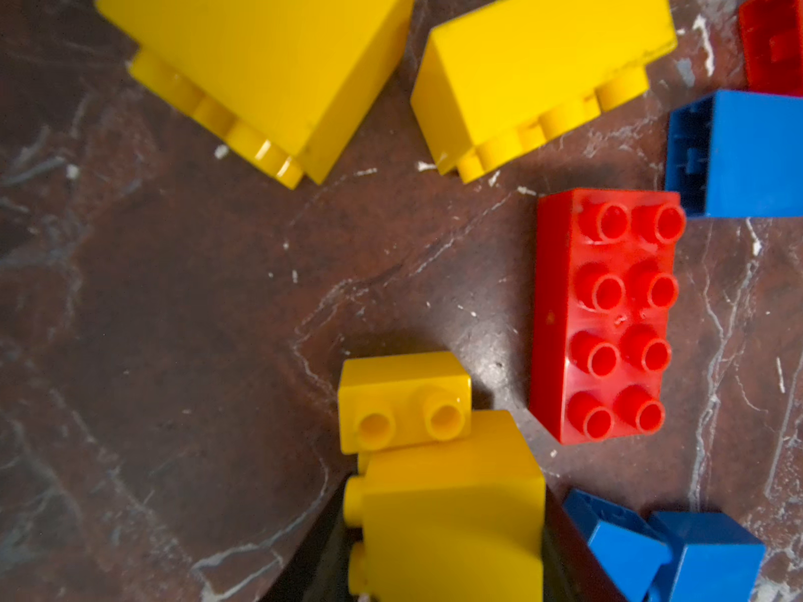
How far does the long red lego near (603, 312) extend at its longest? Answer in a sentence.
From one end to the other, the long red lego near (603, 312) is roughly 6.1 cm.
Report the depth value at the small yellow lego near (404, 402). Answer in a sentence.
In this image, the depth of the small yellow lego near (404, 402) is roughly 7.9 cm.
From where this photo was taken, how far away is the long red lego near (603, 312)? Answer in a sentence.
The distance between the lens and the long red lego near (603, 312) is 8.5 cm.
